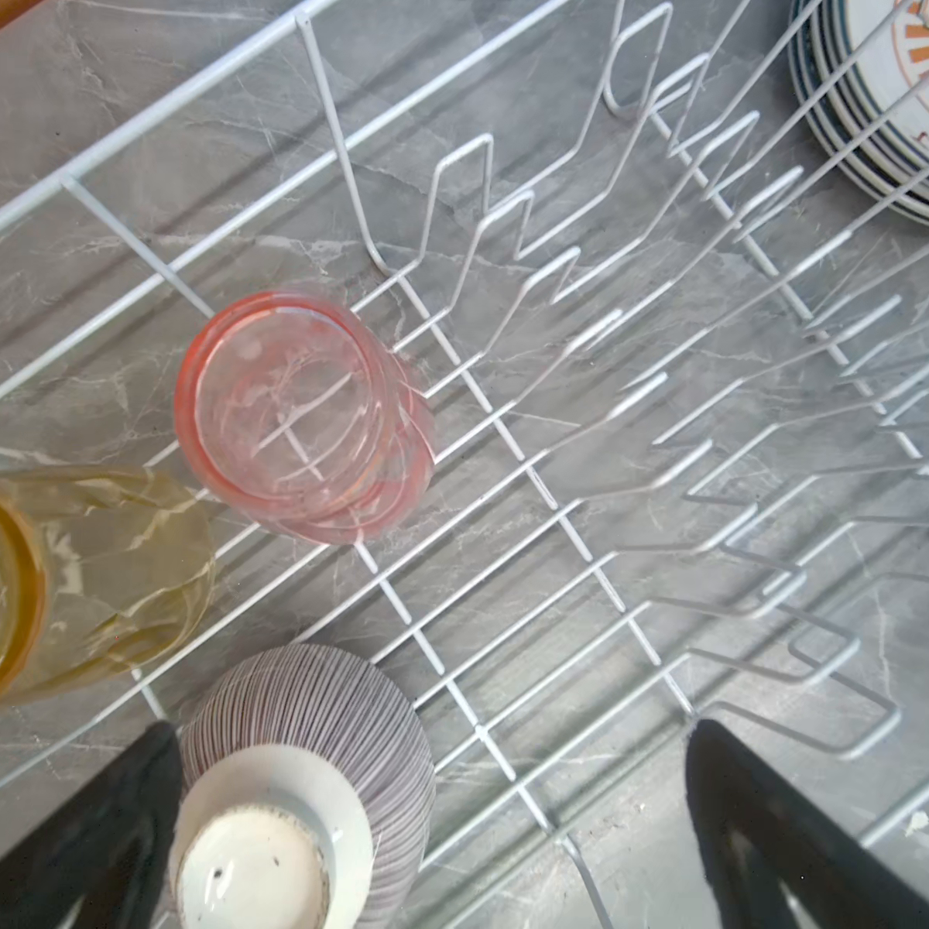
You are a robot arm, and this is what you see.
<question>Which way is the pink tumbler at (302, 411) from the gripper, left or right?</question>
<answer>Left</answer>
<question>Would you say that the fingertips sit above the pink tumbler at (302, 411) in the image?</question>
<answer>No</answer>
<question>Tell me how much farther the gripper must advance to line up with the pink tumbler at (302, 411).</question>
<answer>~8cm</answer>
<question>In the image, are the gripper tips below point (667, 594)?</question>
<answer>Yes</answer>
